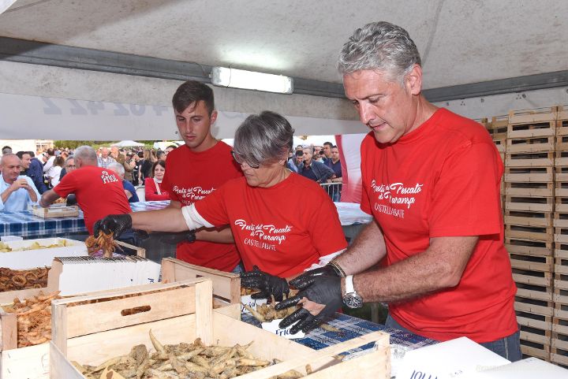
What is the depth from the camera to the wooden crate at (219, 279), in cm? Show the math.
Opposite edges: (161, 266), (241, 292)
Actual span across the line of sight ≈ 39.2 cm
Apparent span = √((241 − 161)² + (292 − 266)²) = 84 px
Focal length ≈ 500 px
Distance from the camera = focal length × actual span / apparent span = 500 × 39.2 / 84 = 233.3 cm
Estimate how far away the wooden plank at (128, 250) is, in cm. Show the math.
Opposite edges: (115, 242), (146, 253)
Actual span across the line of sight ≈ 19.4 cm
Apparent span = √((146 − 115)² + (253 − 242)²) = 33 px
Distance from the camera = focal length × actual span / apparent span = 500 × 19.4 / 33 = 293.9 cm
